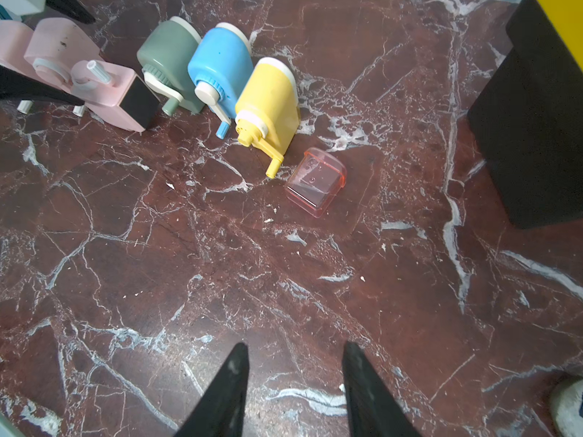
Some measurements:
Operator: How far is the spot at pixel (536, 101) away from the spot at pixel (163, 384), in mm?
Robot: 426 millimetres.
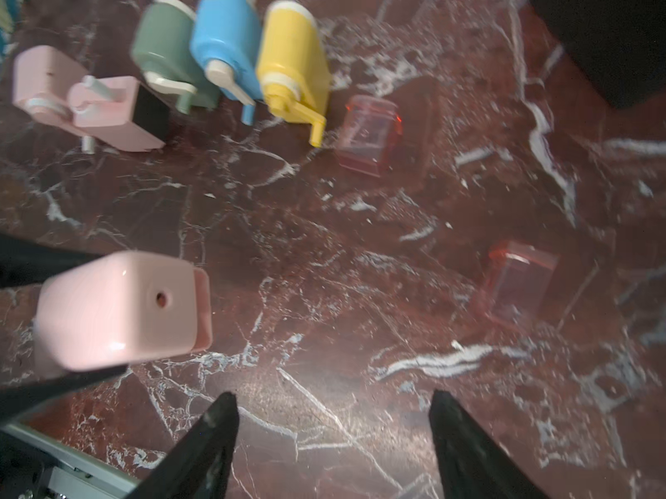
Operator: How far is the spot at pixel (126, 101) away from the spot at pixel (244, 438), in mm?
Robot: 349 millimetres.
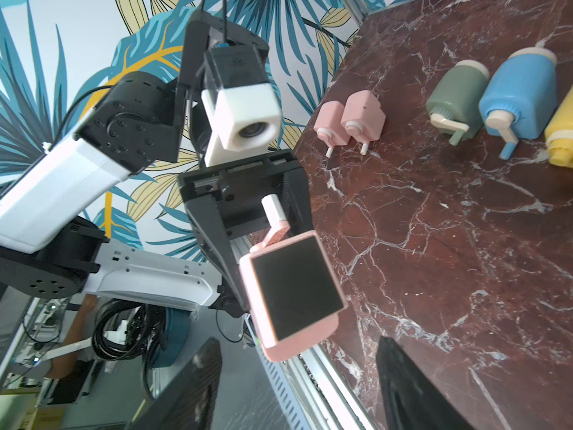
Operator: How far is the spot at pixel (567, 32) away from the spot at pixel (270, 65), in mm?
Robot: 591 millimetres.
